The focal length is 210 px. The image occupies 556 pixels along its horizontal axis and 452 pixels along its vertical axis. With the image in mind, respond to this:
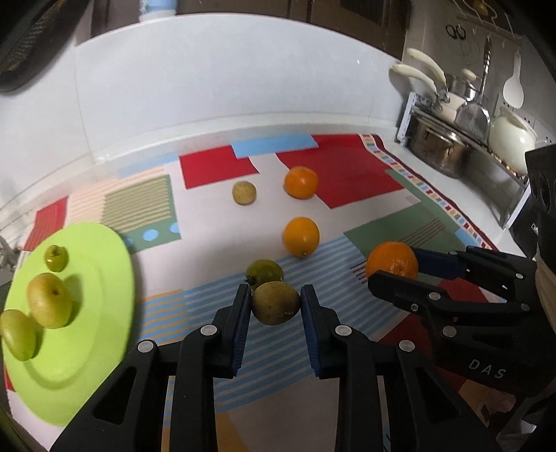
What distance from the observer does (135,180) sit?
0.848 ft

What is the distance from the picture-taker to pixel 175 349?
70 mm

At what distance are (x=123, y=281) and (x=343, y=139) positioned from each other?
439 millimetres

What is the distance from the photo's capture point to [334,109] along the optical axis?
38.8cm

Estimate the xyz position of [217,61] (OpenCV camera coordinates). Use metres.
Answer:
(-0.089, -0.264, 0.234)

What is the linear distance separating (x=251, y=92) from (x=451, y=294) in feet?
1.336

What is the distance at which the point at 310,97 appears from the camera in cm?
34.7

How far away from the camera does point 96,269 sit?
5.97 inches

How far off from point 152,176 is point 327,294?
0.278m

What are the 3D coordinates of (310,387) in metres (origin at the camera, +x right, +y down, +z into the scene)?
(0.024, 0.102, 0.118)

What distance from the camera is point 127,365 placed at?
5.2 centimetres

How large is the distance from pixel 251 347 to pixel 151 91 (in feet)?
1.128

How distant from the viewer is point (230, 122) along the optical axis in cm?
31.8

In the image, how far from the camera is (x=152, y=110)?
0.793 ft

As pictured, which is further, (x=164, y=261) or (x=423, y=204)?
(x=423, y=204)

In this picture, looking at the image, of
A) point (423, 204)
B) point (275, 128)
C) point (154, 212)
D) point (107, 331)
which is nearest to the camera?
point (107, 331)

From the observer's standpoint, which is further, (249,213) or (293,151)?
(293,151)
